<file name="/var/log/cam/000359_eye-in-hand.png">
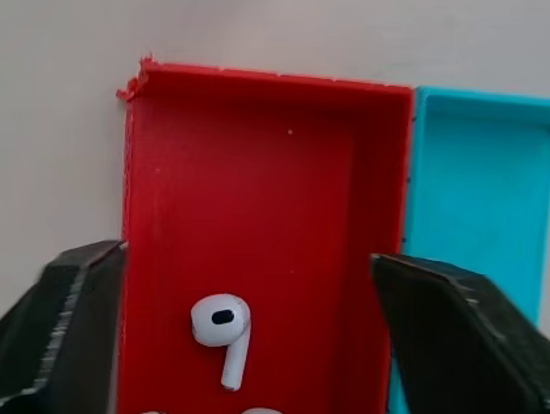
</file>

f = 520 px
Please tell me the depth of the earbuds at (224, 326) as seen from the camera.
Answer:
0.151 m or so.
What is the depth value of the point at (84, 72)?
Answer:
I'd say 0.145 m.
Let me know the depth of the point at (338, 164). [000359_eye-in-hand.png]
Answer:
Approximately 0.169 m.
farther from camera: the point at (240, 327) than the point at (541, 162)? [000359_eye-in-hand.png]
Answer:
no
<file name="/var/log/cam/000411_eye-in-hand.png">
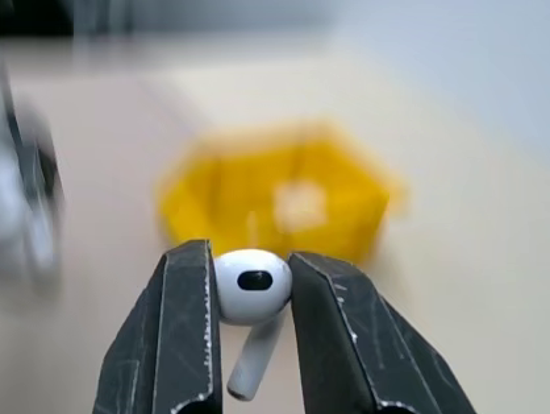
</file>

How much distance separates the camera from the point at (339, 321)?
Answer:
That's 0.070 m.
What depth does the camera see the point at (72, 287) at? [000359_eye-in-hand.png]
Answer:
0.071 m or so.
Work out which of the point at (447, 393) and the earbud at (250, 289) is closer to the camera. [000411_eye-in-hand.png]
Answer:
The point at (447, 393), I think.
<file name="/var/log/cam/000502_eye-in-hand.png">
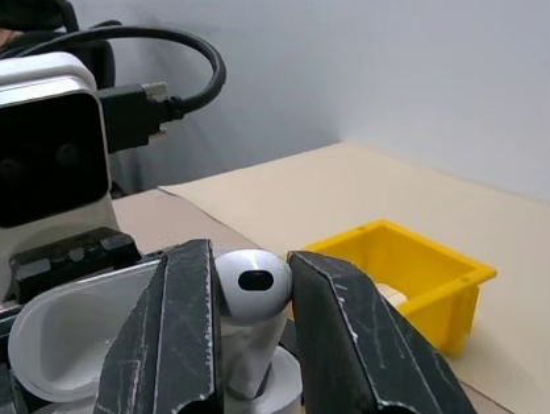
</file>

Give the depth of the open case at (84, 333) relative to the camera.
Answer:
The camera is 0.127 m from the open case at (84, 333).
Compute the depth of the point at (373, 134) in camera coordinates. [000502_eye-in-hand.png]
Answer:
The camera is 0.877 m from the point at (373, 134).
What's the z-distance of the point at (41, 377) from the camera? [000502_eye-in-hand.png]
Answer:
I'd say 0.110 m.
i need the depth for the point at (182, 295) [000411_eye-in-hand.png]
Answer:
0.071 m or so.
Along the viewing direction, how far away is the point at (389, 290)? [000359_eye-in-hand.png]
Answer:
I'd say 0.100 m.
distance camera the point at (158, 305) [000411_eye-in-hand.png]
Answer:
The point at (158, 305) sits about 0.070 m away.
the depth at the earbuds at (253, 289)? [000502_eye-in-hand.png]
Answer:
Approximately 0.095 m.
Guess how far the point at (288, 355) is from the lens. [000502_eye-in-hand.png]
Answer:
Somewhere near 0.120 m.
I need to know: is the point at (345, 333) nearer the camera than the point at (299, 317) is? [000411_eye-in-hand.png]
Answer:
yes
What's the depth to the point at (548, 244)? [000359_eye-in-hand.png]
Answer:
Close to 0.189 m.
